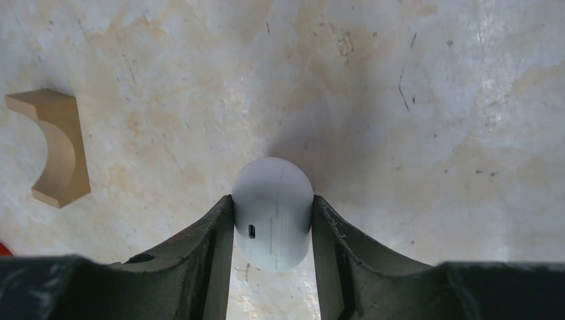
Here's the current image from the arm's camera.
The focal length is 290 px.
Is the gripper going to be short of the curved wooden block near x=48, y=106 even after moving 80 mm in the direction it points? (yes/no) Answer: No
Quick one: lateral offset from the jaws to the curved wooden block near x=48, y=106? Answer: Left: 136 mm
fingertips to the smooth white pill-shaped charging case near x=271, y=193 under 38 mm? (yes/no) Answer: Yes
